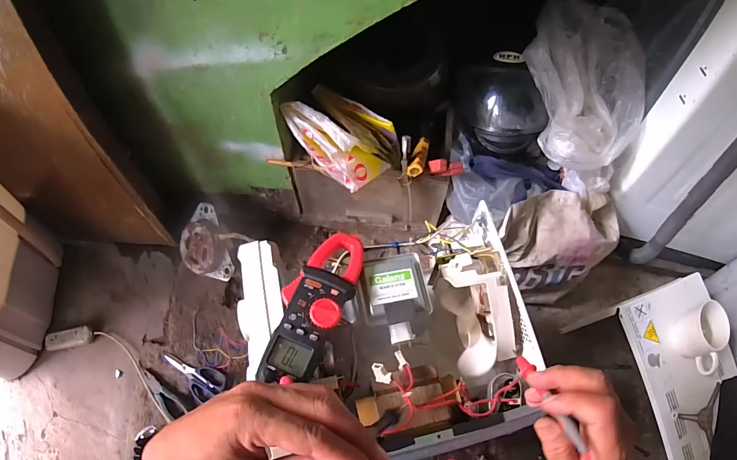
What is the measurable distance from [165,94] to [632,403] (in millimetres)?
1188

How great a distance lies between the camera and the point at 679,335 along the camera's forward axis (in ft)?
1.825

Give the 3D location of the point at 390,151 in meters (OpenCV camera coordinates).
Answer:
(0.040, -0.149, 0.754)

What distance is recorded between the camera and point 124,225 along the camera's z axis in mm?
851

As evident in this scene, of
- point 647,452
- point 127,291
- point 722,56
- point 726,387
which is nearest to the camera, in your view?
point 722,56

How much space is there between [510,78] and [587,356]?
0.639m

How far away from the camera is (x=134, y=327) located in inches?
33.59

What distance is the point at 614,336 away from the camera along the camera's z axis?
826mm

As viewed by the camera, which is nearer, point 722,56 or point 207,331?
point 722,56

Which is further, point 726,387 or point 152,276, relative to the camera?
point 152,276

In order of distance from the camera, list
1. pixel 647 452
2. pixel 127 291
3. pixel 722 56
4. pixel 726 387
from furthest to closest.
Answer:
pixel 127 291 → pixel 647 452 → pixel 726 387 → pixel 722 56

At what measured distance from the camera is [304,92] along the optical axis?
76.6 cm

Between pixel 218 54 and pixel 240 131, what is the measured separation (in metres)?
0.183

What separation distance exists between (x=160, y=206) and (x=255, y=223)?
0.843 ft

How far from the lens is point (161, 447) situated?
212mm

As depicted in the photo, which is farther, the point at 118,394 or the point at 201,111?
the point at 118,394

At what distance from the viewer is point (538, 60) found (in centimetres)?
63.5

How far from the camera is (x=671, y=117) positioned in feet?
1.706

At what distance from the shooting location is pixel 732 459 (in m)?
0.413

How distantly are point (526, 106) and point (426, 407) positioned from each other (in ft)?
1.979

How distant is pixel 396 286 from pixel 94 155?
0.647m

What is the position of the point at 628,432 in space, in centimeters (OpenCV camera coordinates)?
(18.9, 14.3, 21.8)

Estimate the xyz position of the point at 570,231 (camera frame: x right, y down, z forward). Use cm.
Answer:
(37.5, -0.6, 67.9)
